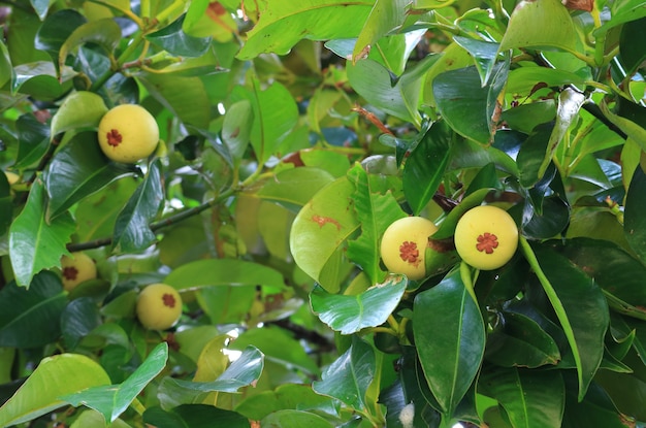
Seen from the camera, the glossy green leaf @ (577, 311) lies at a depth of 117.7 centimeters.
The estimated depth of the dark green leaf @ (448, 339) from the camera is 117.2 centimeters.
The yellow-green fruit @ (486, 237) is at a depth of 117.9 centimeters.
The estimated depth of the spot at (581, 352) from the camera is 115.6 centimeters.
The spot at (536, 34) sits 115.9 centimeters from the camera.
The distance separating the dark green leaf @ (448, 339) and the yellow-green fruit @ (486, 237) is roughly 10.1 centimeters.
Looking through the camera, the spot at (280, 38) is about 133.0 centimeters away.
